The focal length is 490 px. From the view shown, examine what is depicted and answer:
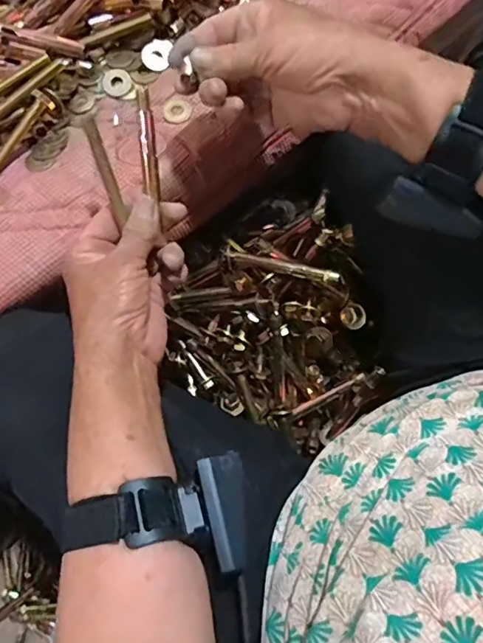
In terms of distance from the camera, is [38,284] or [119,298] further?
[38,284]

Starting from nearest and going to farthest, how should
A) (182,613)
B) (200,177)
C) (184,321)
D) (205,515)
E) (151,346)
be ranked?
(182,613), (205,515), (151,346), (200,177), (184,321)

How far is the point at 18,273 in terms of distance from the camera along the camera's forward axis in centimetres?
36.9

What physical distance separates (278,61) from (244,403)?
32.9 cm

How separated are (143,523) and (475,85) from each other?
0.319m

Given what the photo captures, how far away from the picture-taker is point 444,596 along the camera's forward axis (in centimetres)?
23.7

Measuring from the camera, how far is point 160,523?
0.905 feet

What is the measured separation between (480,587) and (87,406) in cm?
22.7

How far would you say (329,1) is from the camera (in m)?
0.448

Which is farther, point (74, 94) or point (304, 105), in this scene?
point (74, 94)

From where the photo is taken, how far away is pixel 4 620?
2.330 feet

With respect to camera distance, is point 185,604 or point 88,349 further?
point 88,349

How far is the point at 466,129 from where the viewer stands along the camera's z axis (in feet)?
0.968

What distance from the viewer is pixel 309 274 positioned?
17.70 inches

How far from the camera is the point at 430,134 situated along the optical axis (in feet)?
1.028

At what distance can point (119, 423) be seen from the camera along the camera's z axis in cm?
29.6

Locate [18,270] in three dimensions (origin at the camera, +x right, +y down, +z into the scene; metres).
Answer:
(-0.167, -0.038, 0.369)

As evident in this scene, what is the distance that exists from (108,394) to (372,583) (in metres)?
0.186

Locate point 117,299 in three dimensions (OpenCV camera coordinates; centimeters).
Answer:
(-8.0, -1.4, 31.9)

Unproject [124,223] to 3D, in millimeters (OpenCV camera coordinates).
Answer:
(-84, -70, 353)

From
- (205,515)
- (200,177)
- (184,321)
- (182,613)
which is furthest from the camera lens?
(184,321)

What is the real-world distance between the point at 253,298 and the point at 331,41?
23.0 cm

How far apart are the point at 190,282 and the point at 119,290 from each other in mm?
190
